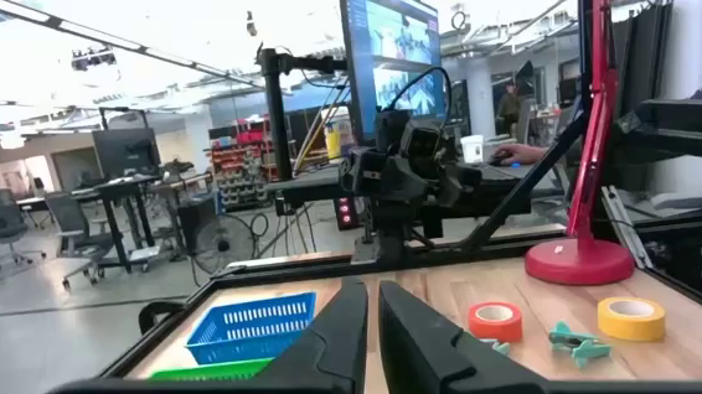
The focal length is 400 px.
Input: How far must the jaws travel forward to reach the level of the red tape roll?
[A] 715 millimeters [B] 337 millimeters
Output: [B]
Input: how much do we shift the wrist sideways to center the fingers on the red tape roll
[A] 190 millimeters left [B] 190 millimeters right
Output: [B]
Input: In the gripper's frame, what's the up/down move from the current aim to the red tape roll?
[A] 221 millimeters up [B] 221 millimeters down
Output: [B]
